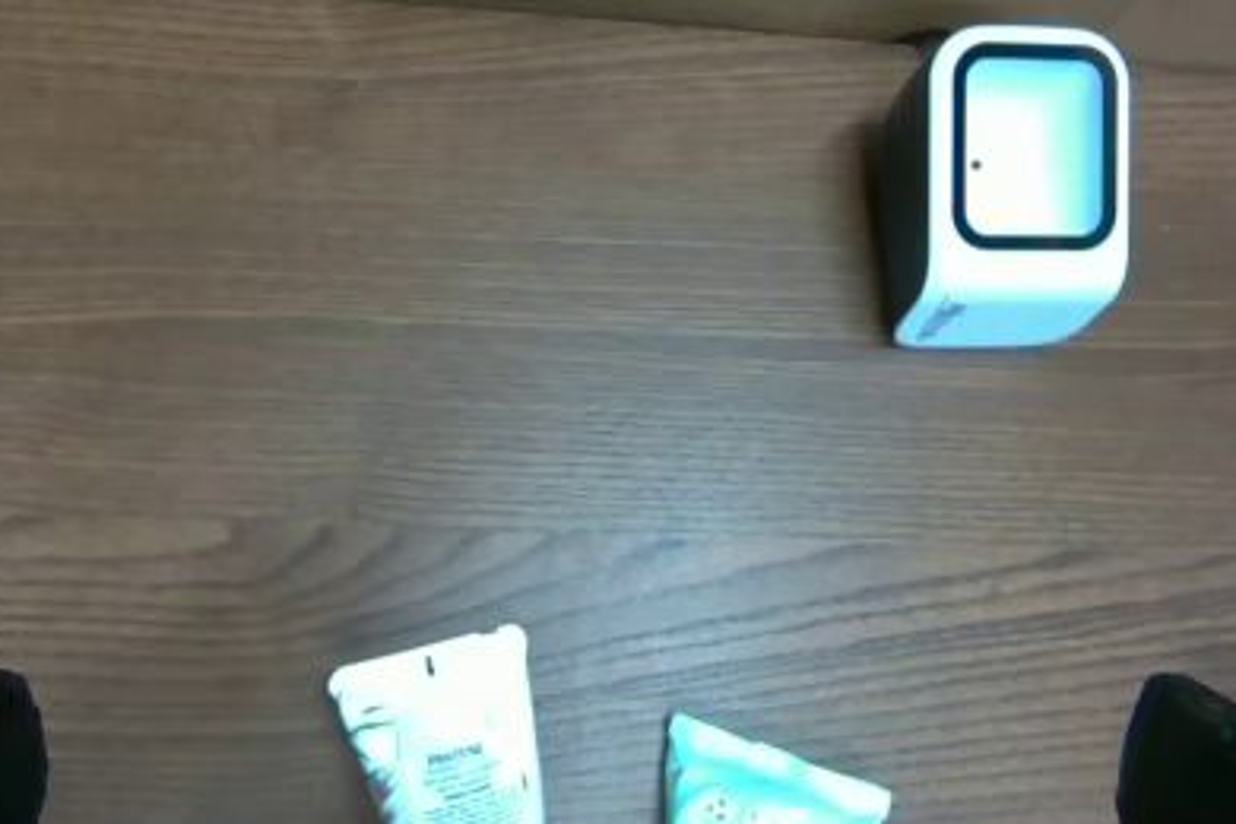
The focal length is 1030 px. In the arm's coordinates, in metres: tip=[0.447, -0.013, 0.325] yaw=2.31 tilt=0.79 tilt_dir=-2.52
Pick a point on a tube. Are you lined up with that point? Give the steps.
Tube: pixel (438, 698)
Spot straight below the gripper: (454, 718)
Gap right in the image ≈ -0.006 m
Gap up in the image ≈ 0.007 m
Image right, in the arm's axes = (cos(yaw), sin(yaw)) = (cos(2.31), sin(2.31)) = (-0.674, 0.739)
Image up, in the arm's axes = (-sin(yaw), cos(yaw)) = (-0.739, -0.674)
Move = gap right × image right + gap up × image up = -0.006 × (-0.674, 0.739) + 0.007 × (-0.739, -0.674) = (-0.001, -0.009) m
Goal = tip + move = (0.447, -0.013) + (-0.001, -0.009) = (0.446, -0.022) m
Length of the move = √((-0.001)² + (-0.009)²) = 0.009 m
Lined up (within 0.02 m)? 0.009 < 0.02, so yes
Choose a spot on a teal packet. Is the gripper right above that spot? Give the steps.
Teal packet: pixel (774, 822)
Spot straight below the gripper: (454, 718)
Gap right in the image ≈ 0.123 m
Gap up in the image ≈ -0.036 m
Image right, in the arm's axes = (cos(yaw), sin(yaw)) = (cos(2.31), sin(2.31)) = (-0.674, 0.739)
Image up, in the arm's axes = (-sin(yaw), cos(yaw)) = (-0.739, -0.674)
Move = gap right × image right + gap up × image up = 0.123 × (-0.674, 0.739) + (-0.036) × (-0.739, -0.674) = (-0.056, 0.115) m
Goal = tip + move = (0.447, -0.013) + (-0.056, 0.115) = (0.391, 0.102) m
Length of the move = √((-0.056)² + 0.115²) = 0.128 m
Lined up (within 0.02 m)? 0.128 ≥ 0.02, so no
